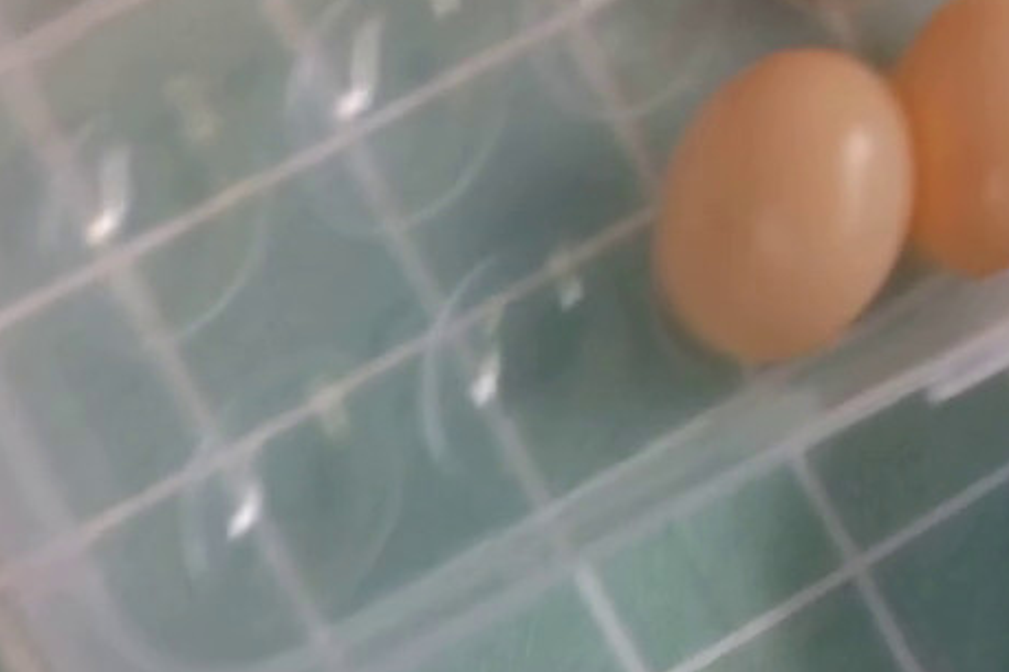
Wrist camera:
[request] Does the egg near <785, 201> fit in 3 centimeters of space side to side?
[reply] nope
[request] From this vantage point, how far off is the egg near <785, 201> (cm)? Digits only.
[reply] 22.9
